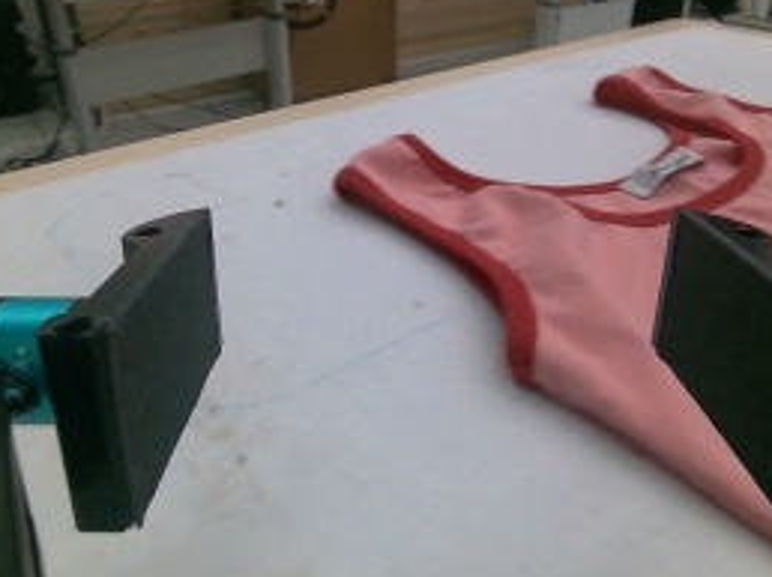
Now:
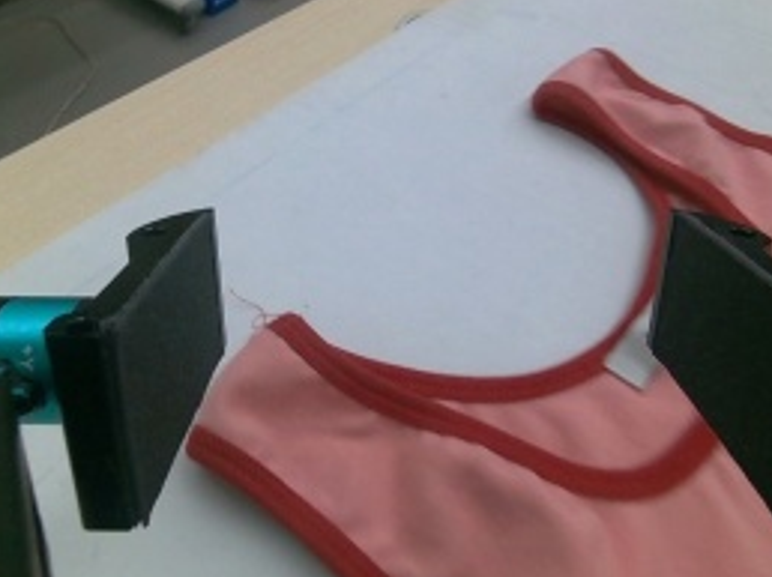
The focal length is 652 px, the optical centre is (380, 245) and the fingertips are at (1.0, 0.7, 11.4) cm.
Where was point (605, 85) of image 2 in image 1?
[651, 86]
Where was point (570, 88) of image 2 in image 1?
[621, 80]
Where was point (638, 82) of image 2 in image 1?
[677, 85]
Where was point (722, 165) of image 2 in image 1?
[736, 119]
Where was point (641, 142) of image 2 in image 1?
[674, 108]
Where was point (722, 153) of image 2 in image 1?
[737, 115]
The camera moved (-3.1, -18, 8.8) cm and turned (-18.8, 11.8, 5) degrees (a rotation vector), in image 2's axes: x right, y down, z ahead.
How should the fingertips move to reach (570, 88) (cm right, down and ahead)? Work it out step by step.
Same point in image 1: (621, 80)
Lens distortion: small
With the camera's turn undone = (621, 80) rotated by (18.8, -11.8, -5) degrees = (475, -179)
Disparity in y = -179 - 88 = -267 px
Pixels from centre = -179 - 245 = -424 px
Depth = (focal length · move down - pixels from centre · move ahead) / disparity = (652 · (-18) - (-424) · 8.8) / (-267) = (-11736 - (-3731.2)) / (-267) = -8004.8 / (-267) = 30.0 cm
Right of the camera = (x - centre x) · depth / focal length = (570 - 380) · 30.0 / 652 = 8.7 cm
Down from the camera = (y - centre y) · depth / focal length = (88 - 245) · 30.0 / 652 = -7.2 cm
From the fingertips = (right, down, depth) - fingertips = (8.7, -7.2, 30.0) - (1.0, 0.7, 11.4) = (7.7, -7.9, 18.6) cm
Would the fingertips close on that exact spot? no
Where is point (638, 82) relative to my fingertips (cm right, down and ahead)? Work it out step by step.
Same point in image 1: (677, 85)
Lens distortion: small
With the camera's turn undone = (677, 85) rotated by (18.8, -11.8, -5) degrees = (532, -173)
Disparity in y = -173 - 82 = -255 px
Pixels from centre = -173 - 245 = -418 px
Depth = (focal length · move down - pixels from centre · move ahead) / disparity = (652 · (-18) - (-418) · 8.8) / (-255) = (-11736 - (-3678.4)) / (-255) = -8057.6 / (-255) = 31.6 cm
Right of the camera ≈ 12.6 cm
Down from the camera ≈ -8.0 cm
From the fingertips = (right, down, depth) - fingertips = (12.6, -8.0, 31.6) - (1.0, 0.7, 11.4) = (11.6, -8.7, 20.2) cm
Would the fingertips close on that exact spot? no
